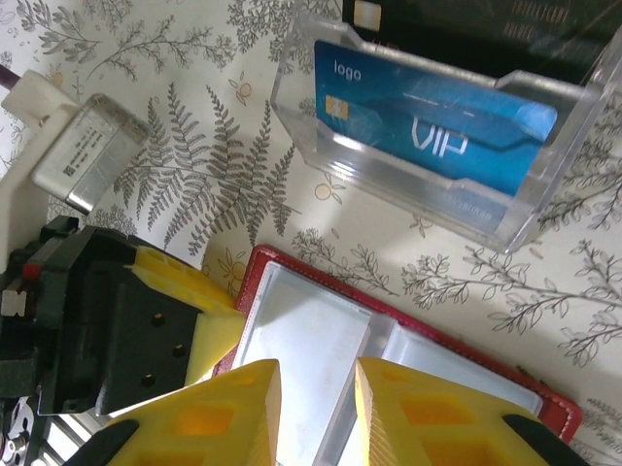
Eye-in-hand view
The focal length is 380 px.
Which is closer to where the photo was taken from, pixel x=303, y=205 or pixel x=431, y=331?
pixel x=431, y=331
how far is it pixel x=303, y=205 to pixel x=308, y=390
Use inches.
3.6 inches
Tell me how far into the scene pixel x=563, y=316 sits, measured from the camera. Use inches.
5.7 inches
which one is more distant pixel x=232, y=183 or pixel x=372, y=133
pixel x=232, y=183
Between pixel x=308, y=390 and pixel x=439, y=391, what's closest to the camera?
pixel x=439, y=391
